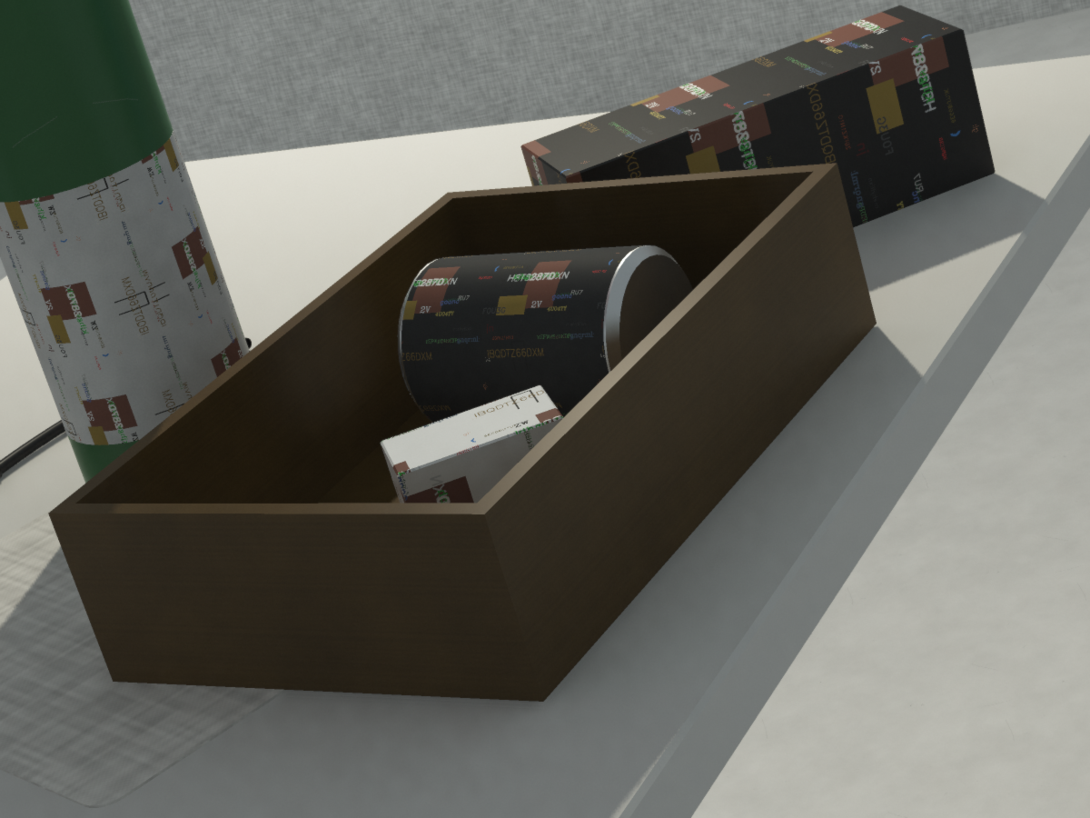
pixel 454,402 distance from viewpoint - 116.0 centimeters
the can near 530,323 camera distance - 112.7 centimeters
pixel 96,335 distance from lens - 117.1 centimeters
